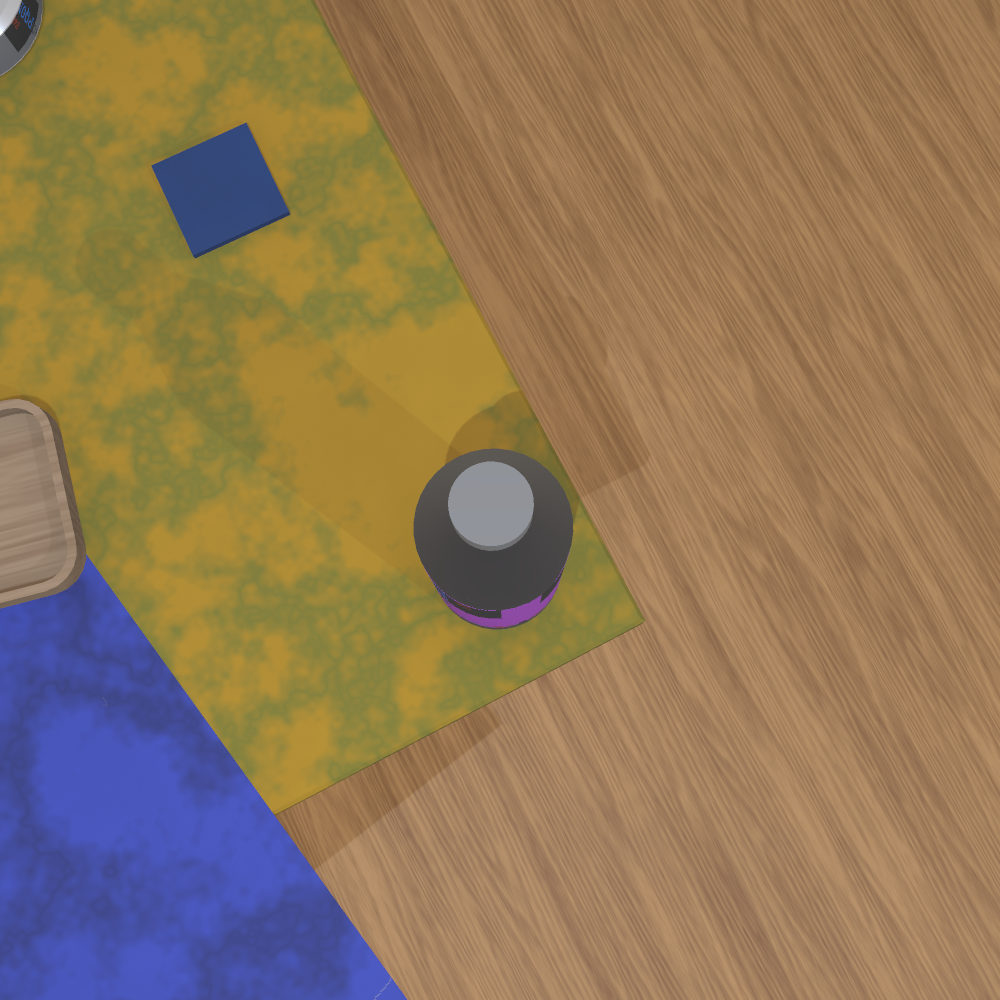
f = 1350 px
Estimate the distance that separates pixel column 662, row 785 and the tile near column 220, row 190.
About 0.918 metres, straight-line.
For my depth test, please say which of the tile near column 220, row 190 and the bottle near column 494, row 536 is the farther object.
I think the tile.
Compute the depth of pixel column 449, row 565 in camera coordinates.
Looks like 0.509 metres.
